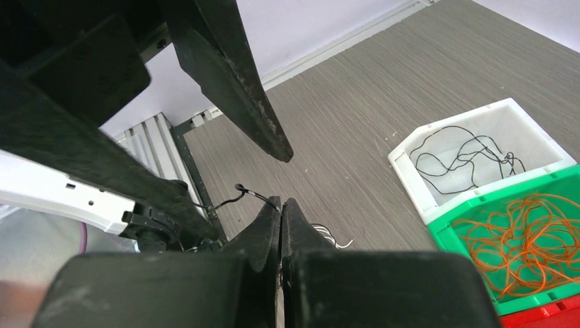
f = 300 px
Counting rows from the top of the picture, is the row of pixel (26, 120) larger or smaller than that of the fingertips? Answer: The row number is smaller for pixel (26, 120).
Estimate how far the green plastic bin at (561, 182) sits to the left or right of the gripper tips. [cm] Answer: About 33.3 cm to the right, I think.
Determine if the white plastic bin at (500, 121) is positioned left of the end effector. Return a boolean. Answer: false
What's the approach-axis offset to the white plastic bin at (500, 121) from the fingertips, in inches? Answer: 9.5 in more.
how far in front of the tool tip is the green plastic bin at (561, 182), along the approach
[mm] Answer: About 128 mm, forward only.
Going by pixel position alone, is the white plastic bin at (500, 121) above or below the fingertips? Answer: In the photo, the white plastic bin at (500, 121) is above the fingertips.
